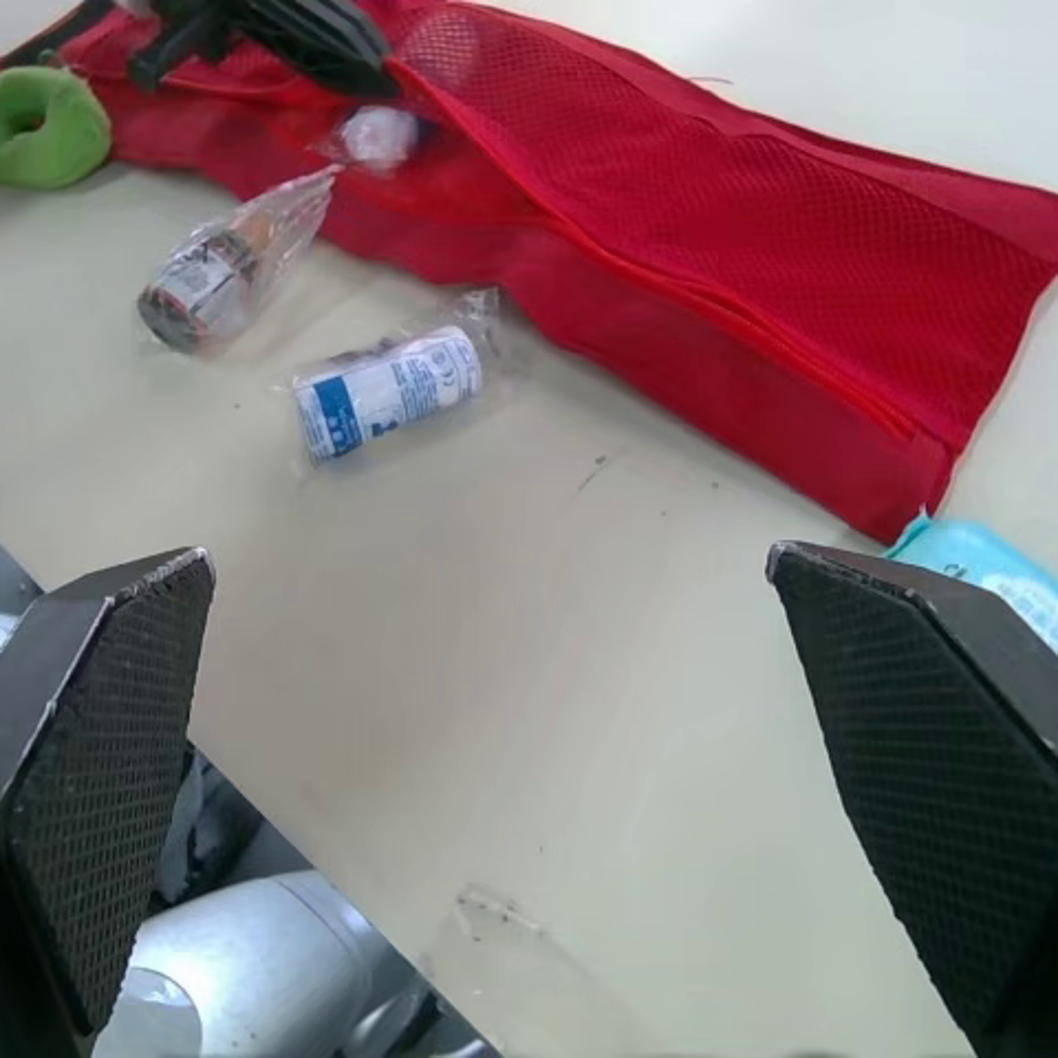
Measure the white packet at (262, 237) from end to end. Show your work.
Actual size ~ 10.3 cm
Endpoints: (160, 340), (334, 165)
Apparent size = sqrt((334 - 160)**2 + (340 - 165)**2) = 247 px
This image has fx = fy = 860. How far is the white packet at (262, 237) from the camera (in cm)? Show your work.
Distance from the camera = focal length * actual size / apparent size = 860 * 10.3 / 247 = 35.9 cm
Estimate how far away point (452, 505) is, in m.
0.287
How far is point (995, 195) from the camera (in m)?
0.328
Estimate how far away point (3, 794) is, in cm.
5.7
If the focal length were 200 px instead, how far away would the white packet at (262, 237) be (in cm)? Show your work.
Distance from the camera = focal length * actual size / apparent size = 200 * 10.3 / 247 = 8.3 cm
